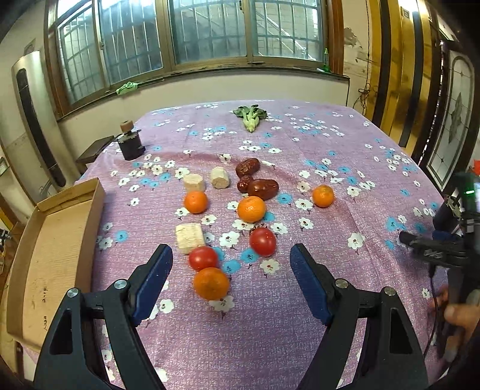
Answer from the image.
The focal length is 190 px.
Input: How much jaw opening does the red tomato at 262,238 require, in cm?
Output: Probably around 2.9 cm.
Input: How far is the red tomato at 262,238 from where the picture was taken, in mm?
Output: Its depth is about 194 mm.
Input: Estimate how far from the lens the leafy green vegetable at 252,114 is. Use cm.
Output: Its depth is about 48.8 cm.
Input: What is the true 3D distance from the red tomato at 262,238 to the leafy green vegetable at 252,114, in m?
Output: Somewhere around 0.406 m.
